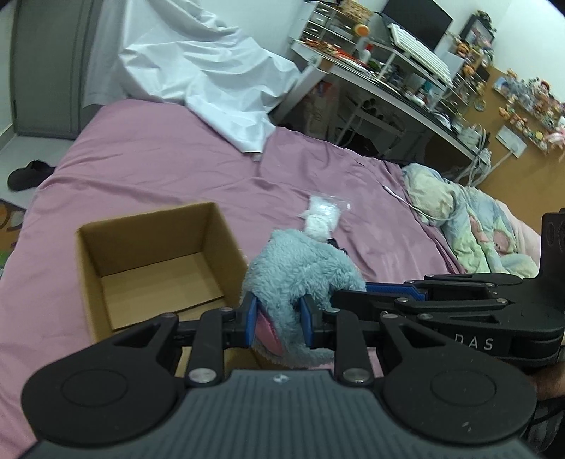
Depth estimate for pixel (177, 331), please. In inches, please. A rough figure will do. About 3 in.
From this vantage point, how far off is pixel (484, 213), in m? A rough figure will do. About 0.75 m.
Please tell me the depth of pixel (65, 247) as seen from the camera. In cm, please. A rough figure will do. About 26 cm.
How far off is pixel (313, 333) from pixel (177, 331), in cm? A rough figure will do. About 5 cm.
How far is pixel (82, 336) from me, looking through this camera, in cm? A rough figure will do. About 21 cm.
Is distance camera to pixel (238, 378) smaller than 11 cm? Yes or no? Yes.
